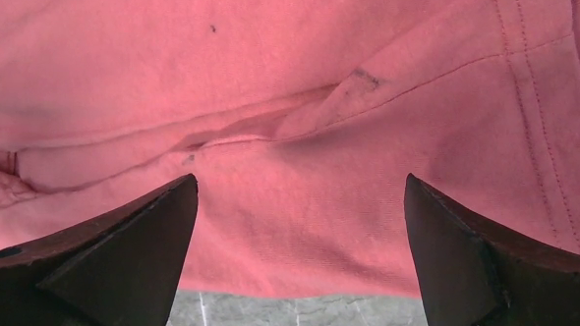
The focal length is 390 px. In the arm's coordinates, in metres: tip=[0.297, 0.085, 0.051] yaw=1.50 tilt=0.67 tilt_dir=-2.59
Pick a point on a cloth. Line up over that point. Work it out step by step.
Cloth: pixel (297, 56)
Where the gripper would land: (339, 150)
Gap right in the picture: about -0.022 m
Gap up in the picture: about 0.043 m
Picture right, in the arm's axes = (cos(yaw), sin(yaw)) = (cos(1.50), sin(1.50)) = (0.071, 0.997)
Picture up, in the arm's axes = (-sin(yaw), cos(yaw)) = (-0.997, 0.071)
Move = gap right * picture right + gap up * picture up = -0.022 * (0.071, 0.997) + 0.043 * (-0.997, 0.071) = (-0.044, -0.019) m
Target = tip + move = (0.297, 0.085) + (-0.044, -0.019) = (0.253, 0.066) m
Length of the move = sqrt((-0.044)^2 + (-0.019)^2) = 0.048 m
Lined up already (within 0.02 m)? 0.048 >= 0.02, so no
